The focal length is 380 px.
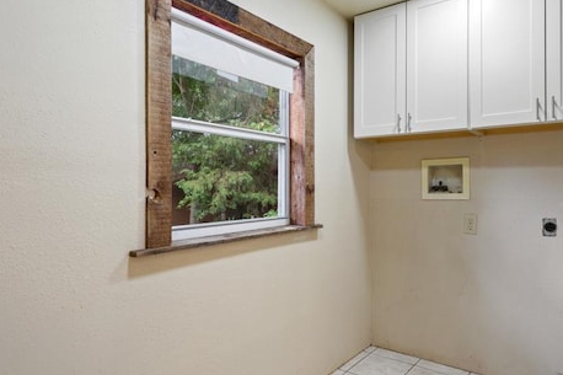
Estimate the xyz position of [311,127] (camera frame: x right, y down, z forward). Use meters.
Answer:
(0.18, -0.34, 2.14)

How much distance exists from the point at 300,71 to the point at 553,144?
4.71ft

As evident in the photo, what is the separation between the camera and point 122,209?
53.3 inches

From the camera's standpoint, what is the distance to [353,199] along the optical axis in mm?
2492

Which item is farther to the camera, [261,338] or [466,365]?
[466,365]

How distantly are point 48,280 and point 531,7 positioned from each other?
2273 mm

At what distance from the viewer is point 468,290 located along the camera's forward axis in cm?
222

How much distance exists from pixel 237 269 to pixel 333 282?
803 millimetres

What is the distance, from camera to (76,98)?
49.3 inches

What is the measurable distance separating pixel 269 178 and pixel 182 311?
84cm

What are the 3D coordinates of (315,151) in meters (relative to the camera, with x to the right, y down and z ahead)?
(0.20, -0.21, 2.18)

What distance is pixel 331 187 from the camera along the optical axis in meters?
2.31

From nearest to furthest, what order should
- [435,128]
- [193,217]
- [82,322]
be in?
[82,322] → [193,217] → [435,128]

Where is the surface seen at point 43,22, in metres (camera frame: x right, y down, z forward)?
(-0.68, -0.48, 1.19)

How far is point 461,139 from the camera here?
7.31 feet

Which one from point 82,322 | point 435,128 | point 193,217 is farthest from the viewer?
point 435,128

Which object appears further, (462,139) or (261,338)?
(462,139)

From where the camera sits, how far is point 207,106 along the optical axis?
68.2 inches

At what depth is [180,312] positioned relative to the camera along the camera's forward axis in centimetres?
152

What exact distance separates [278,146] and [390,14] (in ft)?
3.45

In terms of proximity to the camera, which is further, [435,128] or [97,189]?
[435,128]

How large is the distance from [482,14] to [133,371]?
2.24 meters

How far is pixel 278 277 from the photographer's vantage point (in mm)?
1949
